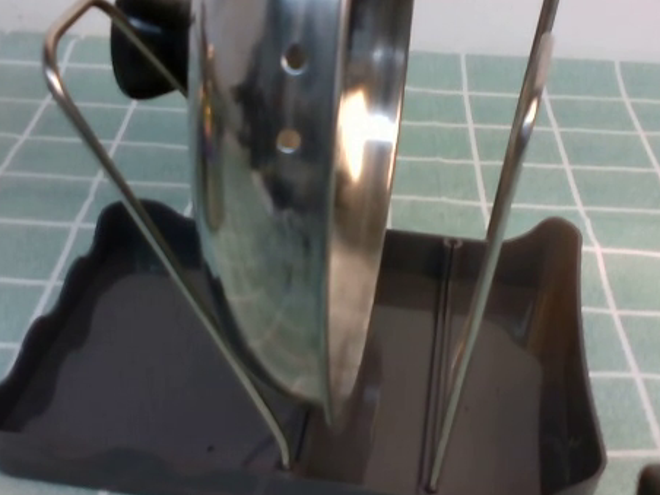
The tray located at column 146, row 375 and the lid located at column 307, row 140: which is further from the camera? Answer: The tray.
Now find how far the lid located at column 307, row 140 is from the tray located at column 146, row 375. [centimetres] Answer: About 19.4cm.
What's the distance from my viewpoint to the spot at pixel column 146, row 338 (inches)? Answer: About 15.0in.
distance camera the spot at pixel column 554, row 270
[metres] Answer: About 0.398m.
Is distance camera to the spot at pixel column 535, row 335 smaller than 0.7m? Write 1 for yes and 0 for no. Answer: 1
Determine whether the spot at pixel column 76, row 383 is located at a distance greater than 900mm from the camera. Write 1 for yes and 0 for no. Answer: 0
